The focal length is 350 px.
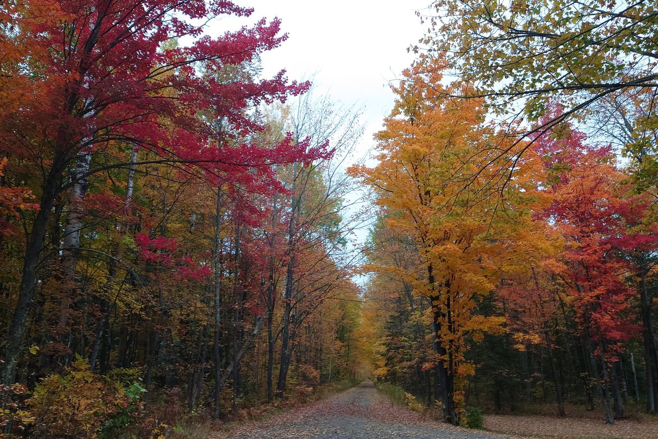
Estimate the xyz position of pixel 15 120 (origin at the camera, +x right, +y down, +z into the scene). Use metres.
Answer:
(-4.43, -1.40, 4.95)

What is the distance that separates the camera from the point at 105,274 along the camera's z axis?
10367 mm

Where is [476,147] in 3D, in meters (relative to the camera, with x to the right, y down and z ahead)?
(2.31, -1.13, 5.49)

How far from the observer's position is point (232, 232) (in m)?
13.0

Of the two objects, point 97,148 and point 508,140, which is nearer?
point 508,140

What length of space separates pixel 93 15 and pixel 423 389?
28346mm

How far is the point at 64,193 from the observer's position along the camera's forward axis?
777cm

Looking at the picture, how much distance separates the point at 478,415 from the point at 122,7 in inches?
530

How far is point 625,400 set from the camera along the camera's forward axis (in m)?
22.2

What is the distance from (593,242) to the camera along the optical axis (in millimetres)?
12578

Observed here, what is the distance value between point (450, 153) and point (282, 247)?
8384mm

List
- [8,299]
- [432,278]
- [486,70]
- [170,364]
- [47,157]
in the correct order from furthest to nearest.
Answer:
[170,364]
[432,278]
[8,299]
[47,157]
[486,70]

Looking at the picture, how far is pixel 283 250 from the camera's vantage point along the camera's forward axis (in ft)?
42.0

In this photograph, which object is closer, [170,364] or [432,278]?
[432,278]

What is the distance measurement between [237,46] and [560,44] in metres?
4.30

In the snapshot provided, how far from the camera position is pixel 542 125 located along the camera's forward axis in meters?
4.19

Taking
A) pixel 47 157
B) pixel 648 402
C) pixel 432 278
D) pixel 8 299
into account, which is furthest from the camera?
pixel 648 402

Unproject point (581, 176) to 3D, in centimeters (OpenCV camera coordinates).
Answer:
(914, -156, 1270)

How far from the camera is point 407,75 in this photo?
1103 cm

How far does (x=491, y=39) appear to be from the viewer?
4652 mm

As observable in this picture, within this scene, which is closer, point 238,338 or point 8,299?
point 8,299

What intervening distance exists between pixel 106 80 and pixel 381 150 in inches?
318

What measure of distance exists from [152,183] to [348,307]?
85.5 feet
